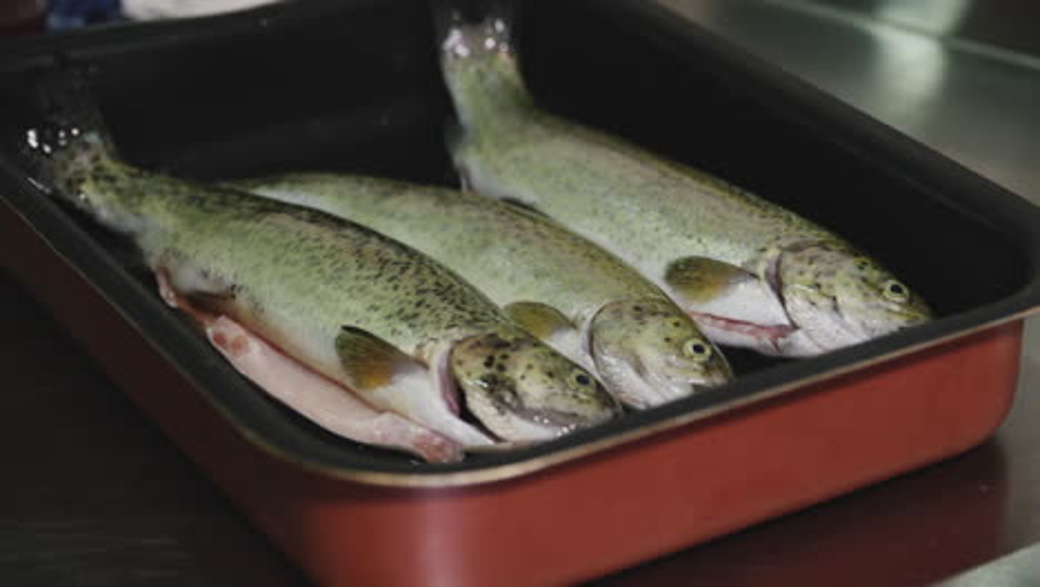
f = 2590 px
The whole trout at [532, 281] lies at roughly 98.0 cm from the camera.
